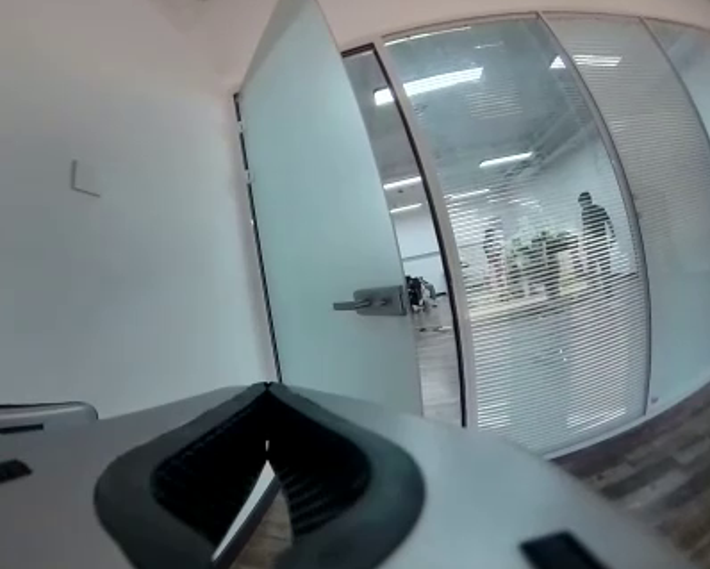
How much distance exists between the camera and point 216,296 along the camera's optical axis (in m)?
0.99

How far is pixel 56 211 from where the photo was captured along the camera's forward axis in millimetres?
349

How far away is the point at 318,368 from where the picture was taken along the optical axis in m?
1.05

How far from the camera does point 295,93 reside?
0.84 m

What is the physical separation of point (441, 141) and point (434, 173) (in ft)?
0.58

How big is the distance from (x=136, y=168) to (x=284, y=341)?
0.99 m

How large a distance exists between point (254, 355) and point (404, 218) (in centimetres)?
96.0

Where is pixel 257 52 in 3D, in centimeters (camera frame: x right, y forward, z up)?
(-41.0, 98.5, 115.3)

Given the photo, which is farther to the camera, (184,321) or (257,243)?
(257,243)

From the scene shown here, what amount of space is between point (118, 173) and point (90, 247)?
25.4 centimetres

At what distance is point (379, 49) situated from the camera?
1191 mm

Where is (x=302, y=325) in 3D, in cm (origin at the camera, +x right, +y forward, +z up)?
(-21.1, 110.5, -17.2)

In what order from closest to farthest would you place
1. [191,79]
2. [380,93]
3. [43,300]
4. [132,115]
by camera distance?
1. [43,300]
2. [132,115]
3. [191,79]
4. [380,93]

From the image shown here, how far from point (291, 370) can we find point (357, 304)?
68.3 cm

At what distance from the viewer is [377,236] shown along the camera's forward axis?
2.287ft

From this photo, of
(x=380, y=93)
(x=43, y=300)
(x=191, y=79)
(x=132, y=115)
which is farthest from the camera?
(x=380, y=93)

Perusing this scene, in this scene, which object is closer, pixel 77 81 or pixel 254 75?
pixel 77 81

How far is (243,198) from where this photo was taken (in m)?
1.27

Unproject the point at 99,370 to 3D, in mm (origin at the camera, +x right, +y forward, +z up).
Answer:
(-584, 449, -235)

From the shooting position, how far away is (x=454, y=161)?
1.22 meters

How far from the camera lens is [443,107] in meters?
1.21

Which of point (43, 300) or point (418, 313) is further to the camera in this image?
point (418, 313)

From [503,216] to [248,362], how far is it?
1345mm
